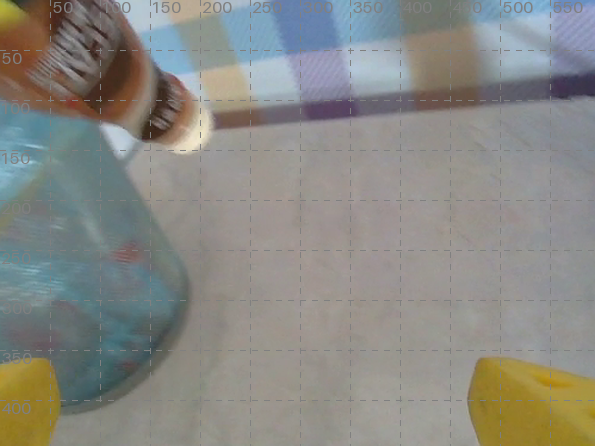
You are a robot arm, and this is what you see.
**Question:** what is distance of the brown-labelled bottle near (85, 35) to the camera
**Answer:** approximately 0.16 m

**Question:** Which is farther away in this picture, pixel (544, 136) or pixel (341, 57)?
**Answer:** pixel (341, 57)

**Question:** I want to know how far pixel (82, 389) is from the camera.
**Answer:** approximately 0.43 m

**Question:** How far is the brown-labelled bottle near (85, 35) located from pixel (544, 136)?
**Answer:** approximately 0.51 m

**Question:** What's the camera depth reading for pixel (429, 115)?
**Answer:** approximately 0.62 m

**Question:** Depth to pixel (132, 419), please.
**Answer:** approximately 0.43 m

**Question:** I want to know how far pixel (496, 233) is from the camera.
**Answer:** approximately 0.46 m

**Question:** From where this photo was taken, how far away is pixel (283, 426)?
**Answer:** approximately 0.38 m

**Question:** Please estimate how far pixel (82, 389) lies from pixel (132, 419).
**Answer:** approximately 0.06 m

